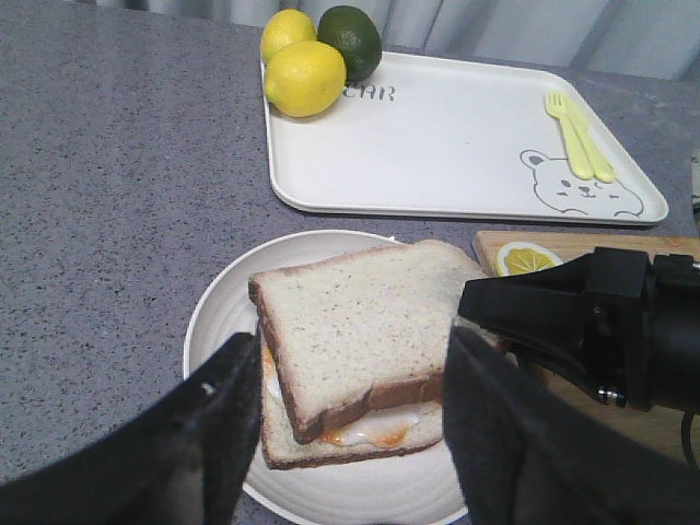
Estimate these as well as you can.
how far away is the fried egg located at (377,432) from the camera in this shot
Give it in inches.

11.4 inches

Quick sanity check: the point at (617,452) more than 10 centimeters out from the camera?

No

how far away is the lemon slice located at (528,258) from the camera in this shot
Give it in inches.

16.1 inches

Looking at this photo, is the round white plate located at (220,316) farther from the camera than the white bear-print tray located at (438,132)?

No

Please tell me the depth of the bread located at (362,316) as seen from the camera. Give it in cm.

30.7 centimeters

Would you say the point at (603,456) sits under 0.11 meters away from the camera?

Yes

